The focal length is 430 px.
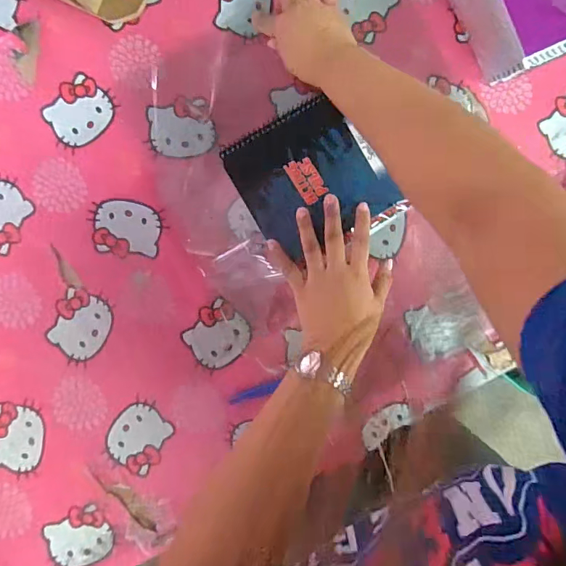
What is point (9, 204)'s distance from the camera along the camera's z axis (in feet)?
1.804

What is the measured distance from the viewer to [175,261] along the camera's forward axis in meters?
0.551

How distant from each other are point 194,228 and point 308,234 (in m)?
0.159

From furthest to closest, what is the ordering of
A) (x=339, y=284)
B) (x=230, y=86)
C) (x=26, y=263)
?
(x=26, y=263) → (x=230, y=86) → (x=339, y=284)

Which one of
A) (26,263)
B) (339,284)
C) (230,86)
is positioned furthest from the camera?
(26,263)

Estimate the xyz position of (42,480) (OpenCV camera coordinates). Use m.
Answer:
(-0.290, 0.233, 0.604)

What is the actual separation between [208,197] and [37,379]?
0.999 feet

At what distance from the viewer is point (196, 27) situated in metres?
0.497

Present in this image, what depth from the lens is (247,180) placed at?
472 mm

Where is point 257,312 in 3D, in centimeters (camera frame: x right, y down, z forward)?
(-2.9, 3.2, 56.0)

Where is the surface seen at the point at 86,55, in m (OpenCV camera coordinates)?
(-0.235, -0.277, 0.510)

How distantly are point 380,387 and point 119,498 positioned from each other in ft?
1.138

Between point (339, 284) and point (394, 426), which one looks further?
point (394, 426)

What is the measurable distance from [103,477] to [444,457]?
0.419 m

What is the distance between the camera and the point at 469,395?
538 millimetres

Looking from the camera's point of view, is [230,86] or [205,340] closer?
[230,86]

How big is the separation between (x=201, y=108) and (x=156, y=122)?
0.187 feet

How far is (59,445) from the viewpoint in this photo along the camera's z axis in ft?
1.962

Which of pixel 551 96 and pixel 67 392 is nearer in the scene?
pixel 551 96

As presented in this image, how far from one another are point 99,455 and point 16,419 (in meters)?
0.108

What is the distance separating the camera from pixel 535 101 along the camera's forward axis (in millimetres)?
484

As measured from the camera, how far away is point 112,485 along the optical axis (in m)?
0.599

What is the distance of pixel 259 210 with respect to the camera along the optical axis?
1.564 ft
